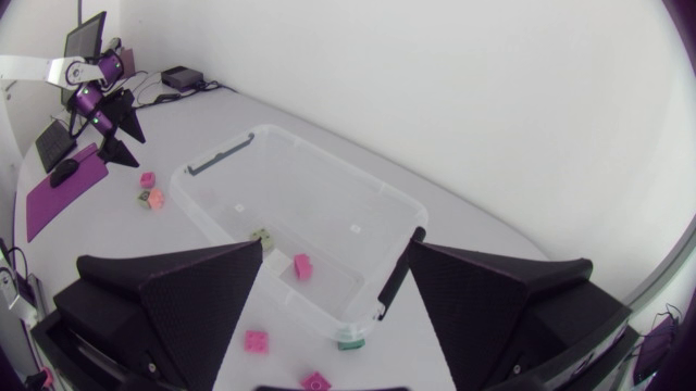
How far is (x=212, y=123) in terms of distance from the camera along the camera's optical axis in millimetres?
674

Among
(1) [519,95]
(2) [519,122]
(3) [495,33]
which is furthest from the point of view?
(2) [519,122]

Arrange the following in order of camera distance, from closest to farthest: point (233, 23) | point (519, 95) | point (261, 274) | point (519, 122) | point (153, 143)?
point (261, 274) → point (519, 95) → point (519, 122) → point (153, 143) → point (233, 23)

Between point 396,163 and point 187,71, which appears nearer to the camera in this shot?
point 396,163

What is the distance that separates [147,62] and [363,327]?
198.6 centimetres

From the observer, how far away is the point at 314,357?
0.934 ft

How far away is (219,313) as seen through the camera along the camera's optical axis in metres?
0.065

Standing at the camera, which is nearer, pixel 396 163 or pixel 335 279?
pixel 335 279

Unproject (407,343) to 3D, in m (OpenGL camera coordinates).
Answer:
(0.108, -0.251, -0.316)

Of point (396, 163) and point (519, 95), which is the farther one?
point (396, 163)

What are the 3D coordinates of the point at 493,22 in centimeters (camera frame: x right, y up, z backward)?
(32.5, 33.9, -36.1)

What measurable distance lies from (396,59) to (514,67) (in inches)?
11.12

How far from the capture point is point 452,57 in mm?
456

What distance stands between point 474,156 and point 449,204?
13.7 centimetres

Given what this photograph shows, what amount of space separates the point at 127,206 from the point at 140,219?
0.204ft

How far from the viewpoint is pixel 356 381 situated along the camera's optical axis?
264mm

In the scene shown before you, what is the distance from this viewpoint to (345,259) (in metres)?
0.409

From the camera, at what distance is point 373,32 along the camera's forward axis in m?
0.516

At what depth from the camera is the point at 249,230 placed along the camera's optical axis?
428 millimetres

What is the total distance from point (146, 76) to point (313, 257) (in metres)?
1.334

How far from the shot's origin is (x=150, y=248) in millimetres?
346

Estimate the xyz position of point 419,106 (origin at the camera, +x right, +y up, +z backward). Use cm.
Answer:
(19.9, 18.7, -56.5)

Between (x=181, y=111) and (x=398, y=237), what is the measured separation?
2.627 ft
